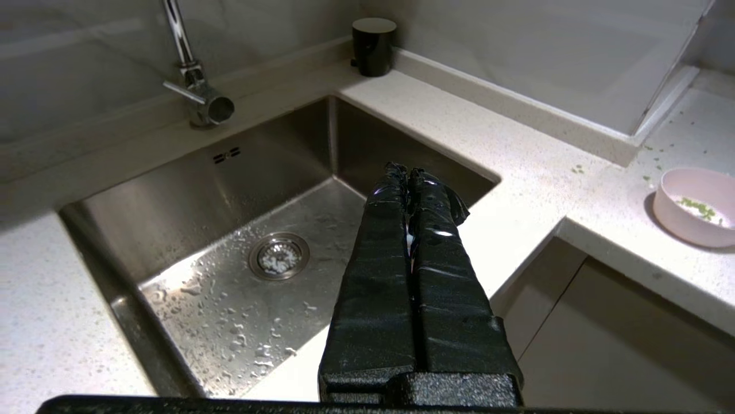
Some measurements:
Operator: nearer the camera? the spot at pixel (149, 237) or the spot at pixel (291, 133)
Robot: The spot at pixel (149, 237)
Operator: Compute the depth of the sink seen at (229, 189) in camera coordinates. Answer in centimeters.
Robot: 69.7 cm
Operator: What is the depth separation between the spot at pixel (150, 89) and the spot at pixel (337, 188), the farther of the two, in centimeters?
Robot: 23.2 cm
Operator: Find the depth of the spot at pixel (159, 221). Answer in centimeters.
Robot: 63.0 cm
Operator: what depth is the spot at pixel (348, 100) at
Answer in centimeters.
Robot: 74.1 cm
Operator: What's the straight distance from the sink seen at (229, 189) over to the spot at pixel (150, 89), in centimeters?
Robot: 20.7 cm
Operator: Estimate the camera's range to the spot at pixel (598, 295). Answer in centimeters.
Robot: 54.1 cm
